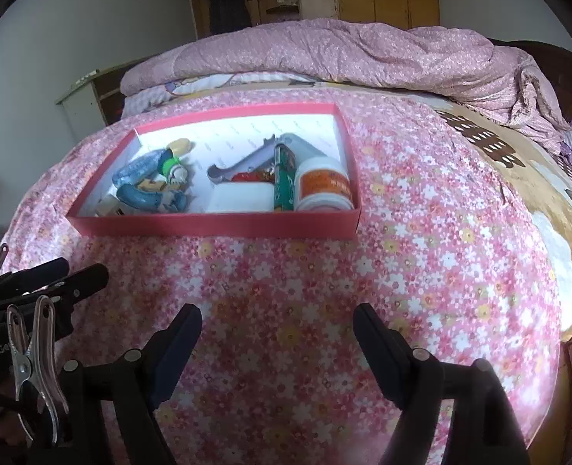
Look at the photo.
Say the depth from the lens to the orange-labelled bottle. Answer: 145 mm
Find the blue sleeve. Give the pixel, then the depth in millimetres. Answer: no blue sleeve in view
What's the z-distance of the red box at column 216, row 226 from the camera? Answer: 163 mm
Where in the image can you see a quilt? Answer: column 356, row 56
